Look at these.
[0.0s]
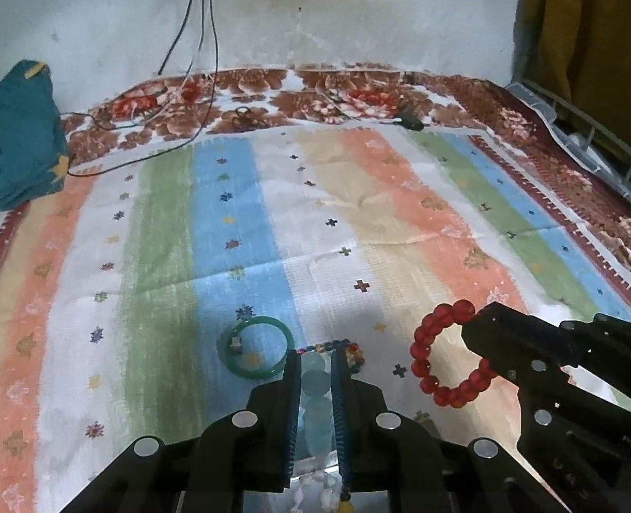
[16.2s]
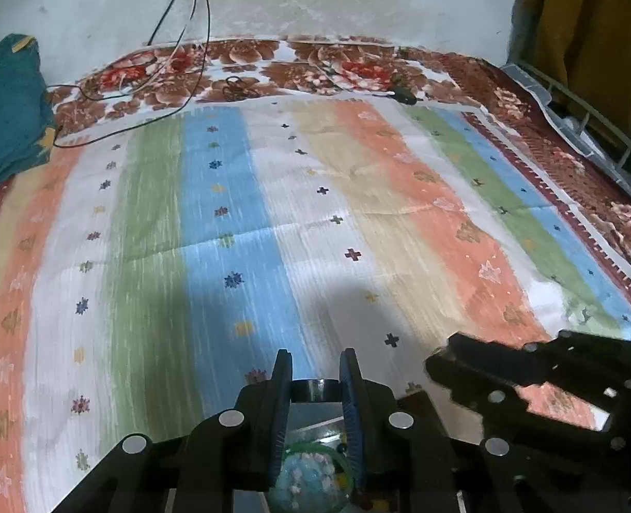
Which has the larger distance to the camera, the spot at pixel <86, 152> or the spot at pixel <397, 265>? The spot at pixel <86, 152>
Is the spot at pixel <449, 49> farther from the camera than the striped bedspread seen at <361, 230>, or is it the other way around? The spot at pixel <449, 49>
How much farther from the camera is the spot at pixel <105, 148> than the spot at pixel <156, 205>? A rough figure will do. 9 cm
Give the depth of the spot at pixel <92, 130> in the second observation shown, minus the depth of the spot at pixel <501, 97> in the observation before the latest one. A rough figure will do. -38 cm
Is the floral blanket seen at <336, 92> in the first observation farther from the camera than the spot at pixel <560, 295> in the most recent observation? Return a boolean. True
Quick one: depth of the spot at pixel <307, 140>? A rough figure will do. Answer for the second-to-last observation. 66 cm
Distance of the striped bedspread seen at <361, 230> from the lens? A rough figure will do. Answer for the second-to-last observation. 45 cm
